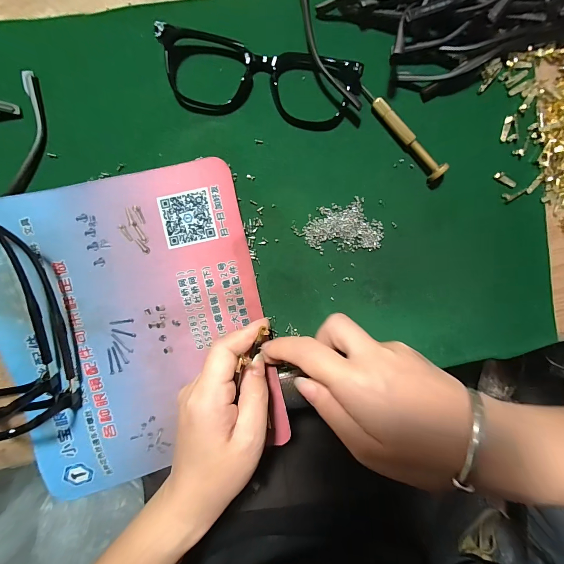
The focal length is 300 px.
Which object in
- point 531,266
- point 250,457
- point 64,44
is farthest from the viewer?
point 531,266

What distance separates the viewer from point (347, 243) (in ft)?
0.786

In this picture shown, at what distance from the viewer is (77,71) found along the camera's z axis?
0.706 feet

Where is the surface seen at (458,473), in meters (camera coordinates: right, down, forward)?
(0.085, 0.092, 0.144)

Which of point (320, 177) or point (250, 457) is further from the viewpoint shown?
point (320, 177)

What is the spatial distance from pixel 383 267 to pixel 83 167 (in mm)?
242

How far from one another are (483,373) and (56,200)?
1307mm

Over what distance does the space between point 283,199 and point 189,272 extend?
93mm

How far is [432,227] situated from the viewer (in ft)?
0.810

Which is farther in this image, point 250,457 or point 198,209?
point 198,209

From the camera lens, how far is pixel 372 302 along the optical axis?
24.7 centimetres

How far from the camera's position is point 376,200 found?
237mm

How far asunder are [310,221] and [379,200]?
0.057 metres

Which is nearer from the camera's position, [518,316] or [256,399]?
[256,399]

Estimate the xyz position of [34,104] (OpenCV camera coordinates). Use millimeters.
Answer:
(-174, -125, 211)

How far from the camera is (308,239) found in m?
0.238

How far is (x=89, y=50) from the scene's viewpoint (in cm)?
21.5

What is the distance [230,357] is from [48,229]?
166 millimetres

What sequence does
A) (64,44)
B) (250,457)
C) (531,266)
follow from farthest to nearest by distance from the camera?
(531,266) > (64,44) > (250,457)

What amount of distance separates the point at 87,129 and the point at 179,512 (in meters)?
0.268

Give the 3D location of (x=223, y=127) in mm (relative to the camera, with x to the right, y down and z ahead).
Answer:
(-44, -116, 225)

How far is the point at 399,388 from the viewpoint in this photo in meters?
0.158

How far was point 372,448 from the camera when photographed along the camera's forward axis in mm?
155
